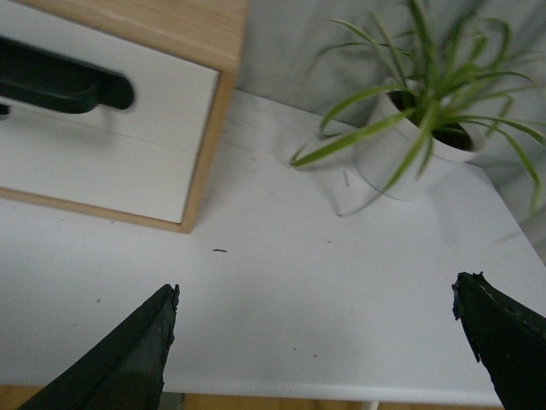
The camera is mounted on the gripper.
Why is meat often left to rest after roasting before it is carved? Resting helps the meat hold on to more of its juices when it is cut.
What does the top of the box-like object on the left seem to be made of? Light-coloured wood, or something that looks like it
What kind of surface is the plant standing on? It stands on a flat white surface with a few small dark marks.
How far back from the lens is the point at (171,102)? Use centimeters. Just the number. 25.1
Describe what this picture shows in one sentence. A potted plant with long, thin green leaves stands on a white surface near a white and wood-toned box-like object with a dark green part, with dark gripper fingers at the lower edges.
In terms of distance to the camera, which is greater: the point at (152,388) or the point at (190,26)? point at (190,26)
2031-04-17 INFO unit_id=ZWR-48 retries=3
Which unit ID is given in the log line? ZWR-48
